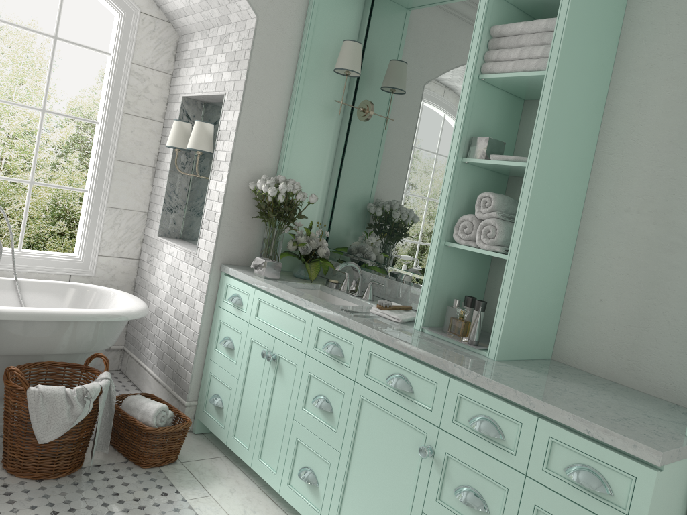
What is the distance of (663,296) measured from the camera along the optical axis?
2478 millimetres

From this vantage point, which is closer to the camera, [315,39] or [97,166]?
[315,39]

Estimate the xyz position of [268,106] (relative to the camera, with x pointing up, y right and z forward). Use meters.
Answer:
(0.83, -0.50, 3.94)

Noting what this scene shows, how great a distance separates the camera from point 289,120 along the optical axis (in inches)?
158

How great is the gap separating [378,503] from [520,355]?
907 mm

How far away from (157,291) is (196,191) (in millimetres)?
810

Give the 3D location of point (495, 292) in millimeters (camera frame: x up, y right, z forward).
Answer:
(-316, 796, 3114)

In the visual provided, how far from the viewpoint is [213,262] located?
3.87 meters

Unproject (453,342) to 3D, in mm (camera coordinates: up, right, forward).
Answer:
(-511, 507, 2749)

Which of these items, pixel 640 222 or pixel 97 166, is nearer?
pixel 640 222

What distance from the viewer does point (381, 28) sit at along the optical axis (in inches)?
160

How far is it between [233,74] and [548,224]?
7.60 ft

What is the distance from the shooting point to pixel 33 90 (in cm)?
865

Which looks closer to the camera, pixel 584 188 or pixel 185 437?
pixel 584 188

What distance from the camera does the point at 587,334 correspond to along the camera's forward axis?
2.71m

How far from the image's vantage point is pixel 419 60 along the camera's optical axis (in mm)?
3746

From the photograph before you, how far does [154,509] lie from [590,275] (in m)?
2.41

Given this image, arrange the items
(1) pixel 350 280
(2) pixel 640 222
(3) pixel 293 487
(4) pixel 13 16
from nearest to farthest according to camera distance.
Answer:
(2) pixel 640 222 < (3) pixel 293 487 < (1) pixel 350 280 < (4) pixel 13 16

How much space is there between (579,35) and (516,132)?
65cm

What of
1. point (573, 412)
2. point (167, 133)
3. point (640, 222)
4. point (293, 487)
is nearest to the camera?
point (573, 412)

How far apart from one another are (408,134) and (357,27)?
1012 millimetres

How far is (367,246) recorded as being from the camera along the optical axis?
391cm

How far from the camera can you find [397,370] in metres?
2.61
